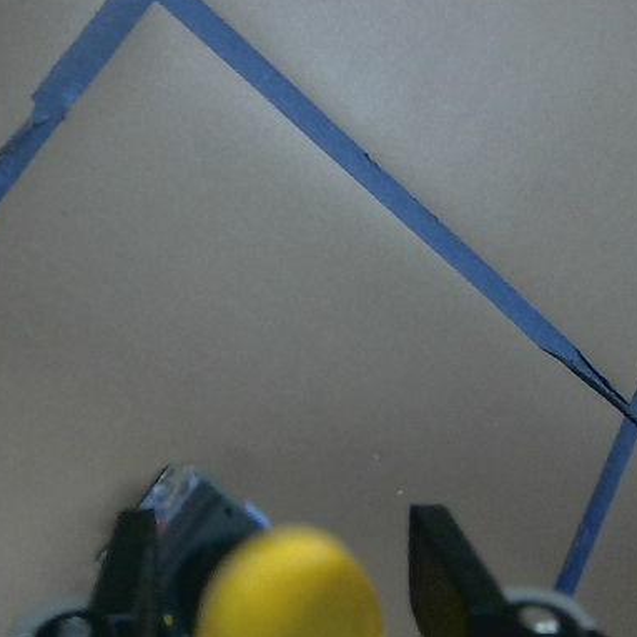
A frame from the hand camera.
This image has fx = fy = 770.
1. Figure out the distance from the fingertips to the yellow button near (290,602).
about 0.012 meters
